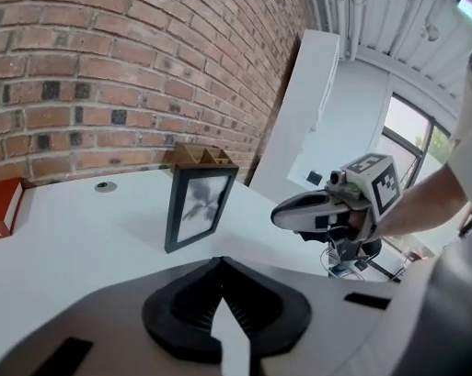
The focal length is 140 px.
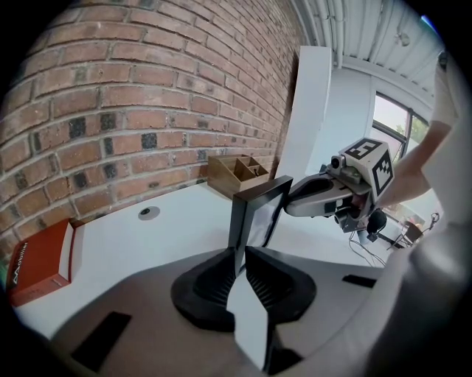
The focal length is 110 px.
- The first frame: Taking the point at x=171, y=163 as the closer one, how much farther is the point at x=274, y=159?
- 20 inches.
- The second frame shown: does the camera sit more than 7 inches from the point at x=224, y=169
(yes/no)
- Yes.
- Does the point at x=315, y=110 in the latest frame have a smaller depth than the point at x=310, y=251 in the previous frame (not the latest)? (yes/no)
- No.
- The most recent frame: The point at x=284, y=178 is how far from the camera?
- 6 inches.
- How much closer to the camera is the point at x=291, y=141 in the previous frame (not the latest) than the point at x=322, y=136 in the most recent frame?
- 21 inches.
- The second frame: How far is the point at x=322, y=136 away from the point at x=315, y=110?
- 46 inches.
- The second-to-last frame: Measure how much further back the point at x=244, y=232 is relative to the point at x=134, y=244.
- 6 inches.
